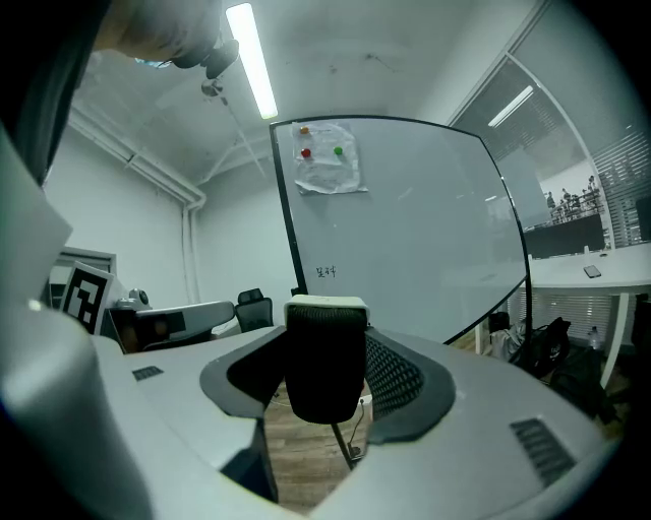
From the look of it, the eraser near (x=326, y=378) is 0.09 meters from the camera.
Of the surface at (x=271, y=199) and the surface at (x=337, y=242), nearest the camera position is the surface at (x=337, y=242).
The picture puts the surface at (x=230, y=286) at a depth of 2.17 meters.
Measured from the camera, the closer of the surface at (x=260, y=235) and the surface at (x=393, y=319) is the surface at (x=393, y=319).
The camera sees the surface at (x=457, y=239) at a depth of 0.45 meters.
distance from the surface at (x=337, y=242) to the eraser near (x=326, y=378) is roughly 0.34 meters
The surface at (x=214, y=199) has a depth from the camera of 2.33 meters.
